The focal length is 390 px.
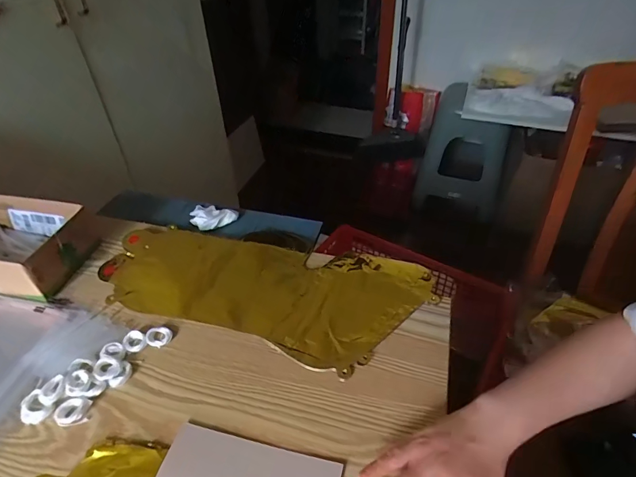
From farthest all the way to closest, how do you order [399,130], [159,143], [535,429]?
[399,130] → [159,143] → [535,429]

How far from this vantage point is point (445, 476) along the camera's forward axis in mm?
321

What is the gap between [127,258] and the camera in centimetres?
58.3

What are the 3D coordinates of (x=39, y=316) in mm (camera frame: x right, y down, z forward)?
(-361, 102, 507)

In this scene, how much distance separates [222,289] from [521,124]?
1.70 meters

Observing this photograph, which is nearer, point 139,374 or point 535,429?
point 535,429

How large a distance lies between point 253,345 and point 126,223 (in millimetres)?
334

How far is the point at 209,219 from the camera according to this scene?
65.5 centimetres

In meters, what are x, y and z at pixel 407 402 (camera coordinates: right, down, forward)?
(0.094, 0.172, 0.411)

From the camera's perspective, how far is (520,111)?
1.78 m

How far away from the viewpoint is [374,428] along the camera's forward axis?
1.284ft

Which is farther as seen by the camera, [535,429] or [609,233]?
[609,233]

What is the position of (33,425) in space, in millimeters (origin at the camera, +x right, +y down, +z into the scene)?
(-292, 192, 402)

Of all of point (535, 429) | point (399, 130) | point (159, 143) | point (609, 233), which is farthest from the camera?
point (399, 130)

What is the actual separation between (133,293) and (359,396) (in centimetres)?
33.4

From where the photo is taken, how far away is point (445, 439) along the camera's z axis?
0.35m

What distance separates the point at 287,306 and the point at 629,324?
0.36 metres

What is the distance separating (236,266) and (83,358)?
0.687 ft

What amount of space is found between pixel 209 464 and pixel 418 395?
22.0cm

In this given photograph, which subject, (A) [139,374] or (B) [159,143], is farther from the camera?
(B) [159,143]

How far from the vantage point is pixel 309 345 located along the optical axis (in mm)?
461

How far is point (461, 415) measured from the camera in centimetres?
36.7

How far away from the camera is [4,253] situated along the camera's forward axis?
0.58m
